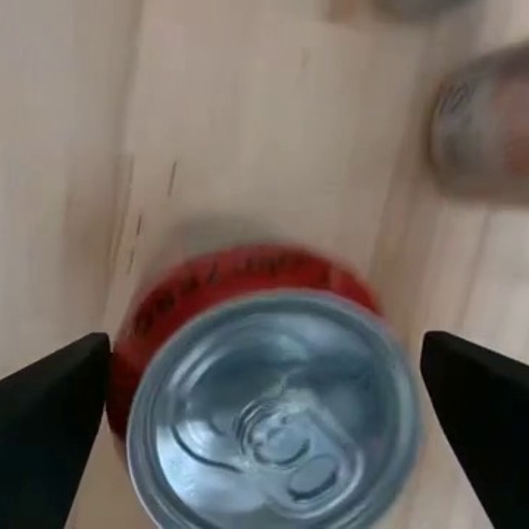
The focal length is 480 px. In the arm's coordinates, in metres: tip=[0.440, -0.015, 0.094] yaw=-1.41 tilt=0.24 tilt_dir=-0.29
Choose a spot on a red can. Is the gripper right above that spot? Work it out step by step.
Red can: at (260, 397)
Spot straight below the gripper: (272, 348)
Error right in the picture: about -0.007 m
Error up in the picture: about -0.002 m
Picture right, in the arm's axes = (cos(yaw), sin(yaw)) = (cos(-1.41), sin(-1.41)) = (0.160, -0.987)
Picture up, in the arm's axes = (-sin(yaw), cos(yaw)) = (0.987, 0.160)
Move = error right * picture right + error up * picture up = -0.007 * (0.160, -0.987) + (-0.002) * (0.987, 0.160) = (-0.003, 0.007) m
New position = tip + move = (0.440, -0.015) + (-0.003, 0.007) = (0.437, -0.008) m
Distance to move = sqrt((-0.003)^2 + 0.007^2) = 0.008 m
Lined up (within 0.02 m)? 0.008 < 0.02, so yes
